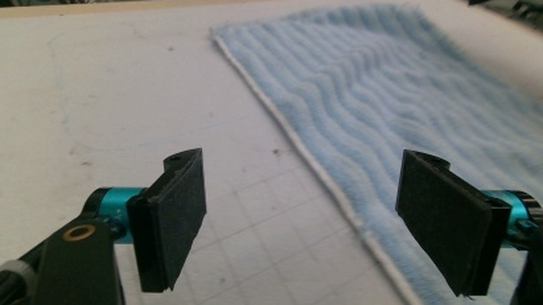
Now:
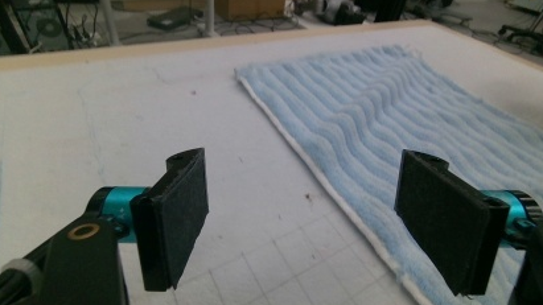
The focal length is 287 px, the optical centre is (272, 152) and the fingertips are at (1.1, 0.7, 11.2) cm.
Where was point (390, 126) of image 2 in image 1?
[372, 88]
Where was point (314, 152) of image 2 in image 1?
[288, 111]
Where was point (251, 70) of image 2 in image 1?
[228, 30]
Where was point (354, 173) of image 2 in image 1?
[328, 133]
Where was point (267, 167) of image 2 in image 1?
[237, 123]
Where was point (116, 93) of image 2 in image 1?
[90, 46]
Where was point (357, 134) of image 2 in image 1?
[335, 94]
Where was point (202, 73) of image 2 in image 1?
[181, 31]
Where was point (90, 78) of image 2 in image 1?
[63, 31]
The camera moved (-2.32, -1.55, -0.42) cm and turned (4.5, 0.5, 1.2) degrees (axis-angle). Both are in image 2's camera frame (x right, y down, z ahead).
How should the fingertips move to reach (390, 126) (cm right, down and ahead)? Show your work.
Same point in image 1: (372, 88)
Lens distortion: small
Without the rotation = (372, 88) rotated by (-4.5, -0.5, -1.2) degrees = (367, 109)
Disparity in x = 367 - 390 = -23 px
Pixels from centre = 367 - 272 = 95 px
Depth = (focal length * move right - pixels from centre * move ahead) / disparity = (287 * (-2.32) - 95 * (-0.42)) / (-23) = (-665.84 - (-39.9)) / (-23) = -625.94 / (-23) = 27.2 cm
Right of the camera = (x - centre x) * depth / focal length = (390 - 272) * 27.2 / 287 = 11.2 cm
Down from the camera = (y - centre y) * depth / focal length = (126 - 152) * 27.2 / 287 = -2.5 cm
Offset = (right, down, depth) - fingertips = (11.2, -2.5, 27.2) - (1.1, 0.7, 11.2) = (10.1, -3.2, 16.0) cm
Would closing now pinch that exact spot? no
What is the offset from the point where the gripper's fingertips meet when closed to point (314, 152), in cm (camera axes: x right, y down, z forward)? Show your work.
Same point in image 1: (288, 111)
Lens distortion: small
Without the rotation = (288, 111) rotated by (-4.5, -0.5, -1.2) degrees = (285, 134)
Disparity in x = 285 - 314 = -29 px
Pixels from centre = 285 - 272 = 13 px
Depth = (focal length * move right - pixels from centre * move ahead) / disparity = (287 * (-2.32) - 13 * (-0.42)) / (-29) = (-665.84 - (-5.46)) / (-29) = -660.38 / (-29) = 22.8 cm
Right of the camera = (x - centre x) * depth / focal length = (314 - 272) * 22.8 / 287 = 3.3 cm
Down from the camera = (y - centre y) * depth / focal length = (152 - 152) * 22.8 / 287 = 0.0 cm
Offset = (right, down, depth) - fingertips = (3.3, 0.0, 22.8) - (1.1, 0.7, 11.2) = (2.2, -0.7, 11.6) cm
Would closing now pinch that exact spot? no
